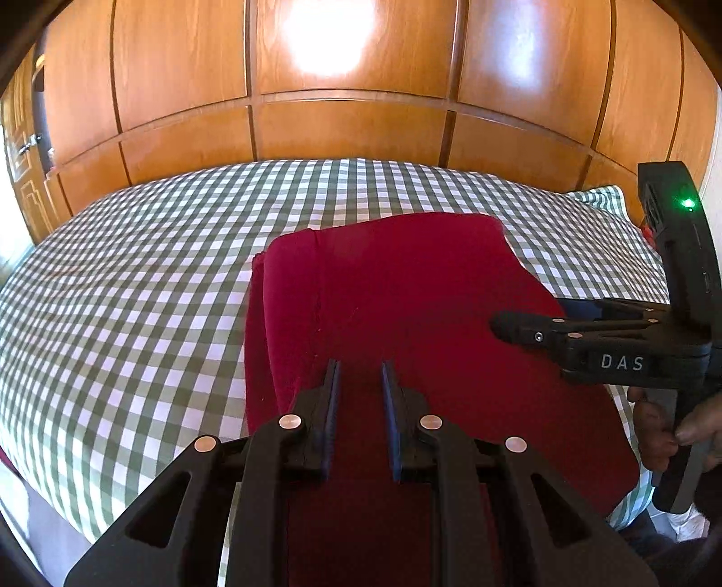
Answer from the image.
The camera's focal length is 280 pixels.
Prompt: Tell me how far into the scene pixel (303, 103) sits, measured from the camera. Use centimetres.
Response: 42.0 centimeters, roughly.

Prompt: From this vantage point, how far off is pixel (341, 98) in centimetres?
Response: The depth is 41.4 centimeters.

Prompt: If you stretched a string from pixel (532, 178) straight to the green-checked bedspread located at (136, 294), how long would it be in centimetres?
Response: They're about 75.0 centimeters apart.

Prompt: What's the straight distance from pixel (146, 318) over to pixel (558, 274) in centimetres?
Response: It comes to 45.5 centimeters.

Prompt: quick q: pixel (558, 274) farther from cam than the green-checked bedspread located at (136, 294)?
Response: Yes

Prompt: Work out how far pixel (532, 178) is from the camera's viewpoint. Use centimetres.
Response: Depth: 50.0 centimeters.

Prompt: What is the true 3D distance from pixel (341, 98) to pixel (239, 471) in centimetres?
Response: Straight line: 56.1 centimeters.

